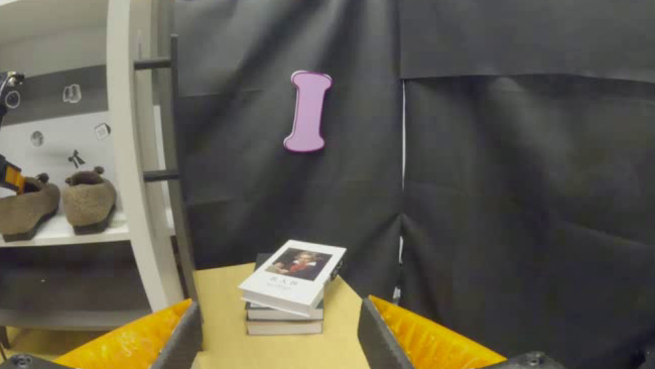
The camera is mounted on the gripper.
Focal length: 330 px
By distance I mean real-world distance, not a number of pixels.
spatial distance pixel (45, 290) to pixel (234, 121):
80 cm
range to pixel (496, 64):
81 cm
estimated depth of pixel (278, 44):
101 cm
larger camera distance pixel (234, 121) or pixel (388, 246):
pixel (388, 246)
pixel (496, 64) to pixel (278, 44) dist:
72 cm
3D dist pixel (394, 118) to pixel (388, 246):
60 cm
closer: pixel (490, 26) or pixel (45, 290):
pixel (45, 290)
